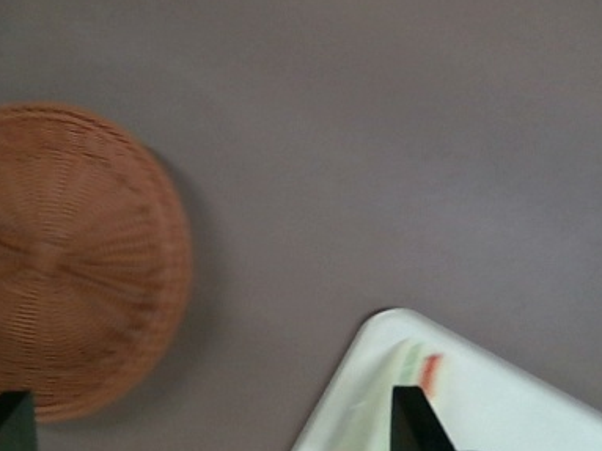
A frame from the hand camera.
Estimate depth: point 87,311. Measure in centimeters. 59.7
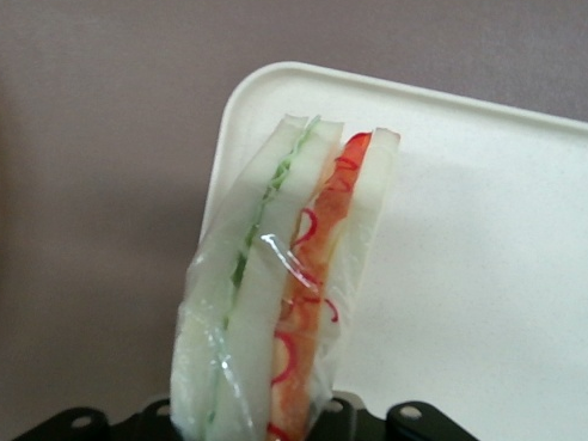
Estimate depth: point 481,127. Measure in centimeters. 22.0
